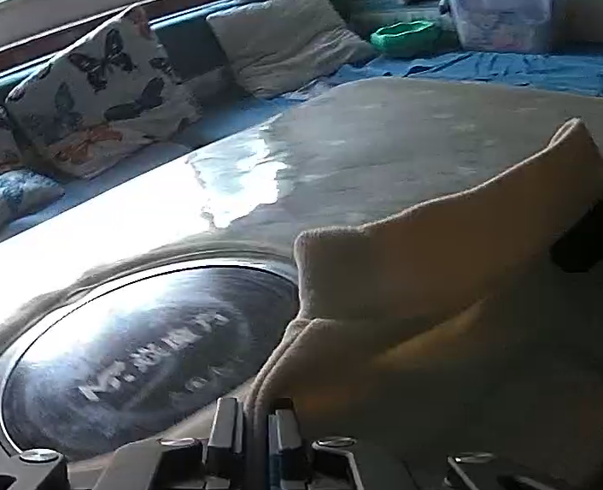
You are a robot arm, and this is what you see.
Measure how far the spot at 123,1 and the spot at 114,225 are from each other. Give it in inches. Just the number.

104

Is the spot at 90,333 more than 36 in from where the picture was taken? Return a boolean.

False

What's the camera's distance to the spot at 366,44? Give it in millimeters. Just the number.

2553

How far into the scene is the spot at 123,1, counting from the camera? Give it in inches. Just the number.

114

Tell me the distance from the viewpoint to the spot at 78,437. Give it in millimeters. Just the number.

356

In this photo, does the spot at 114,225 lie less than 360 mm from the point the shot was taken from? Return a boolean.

False

